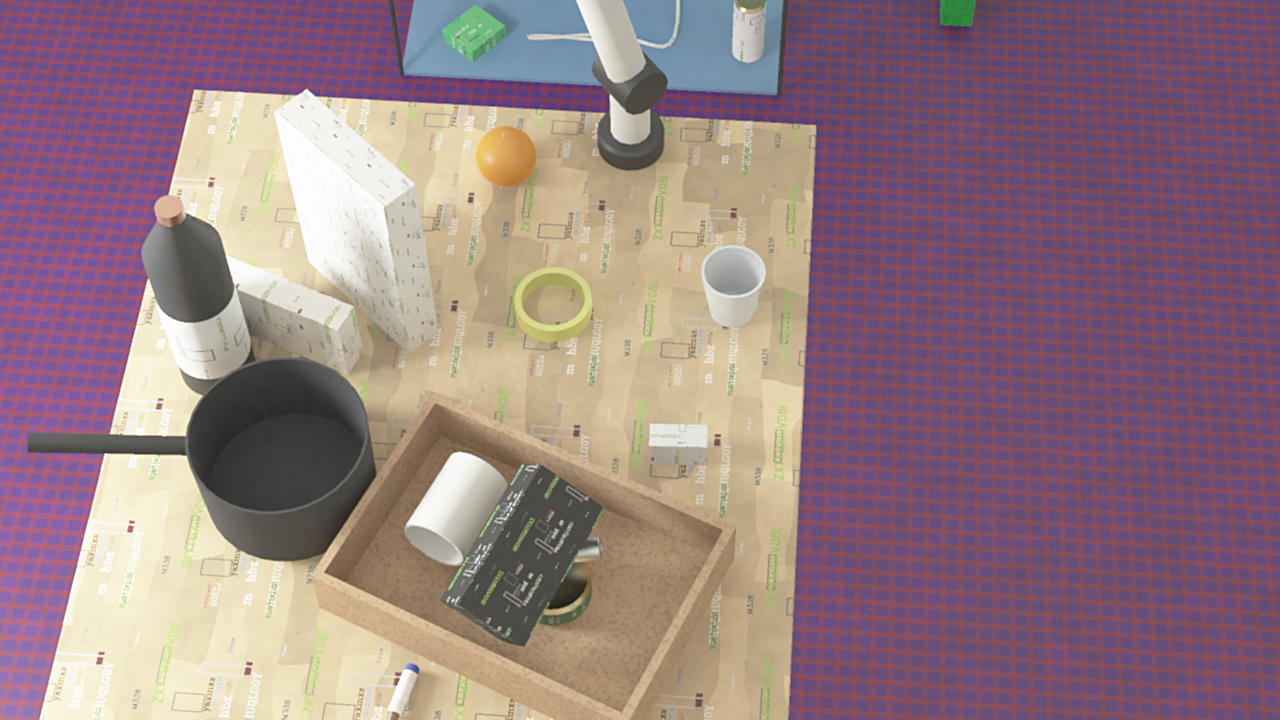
The estimated depth of point column 363, row 101 from the camera is nine feet.
Measured from the camera, the cup seen at column 732, row 284 is nine feet away.
The camera sees the box seen at column 522, row 554 at a depth of eight feet.
The mug seen at column 455, row 509 appears at a camera distance of eight feet.
Of point column 514, row 446 and point column 554, row 83, the one with the larger depth is point column 554, row 83.
The distance between the camera and point column 315, row 589 comes out to eight feet.
The camera is separated from point column 949, row 43 by thirteen feet.
Point column 530, row 645 lies at roughly eight feet from the camera.
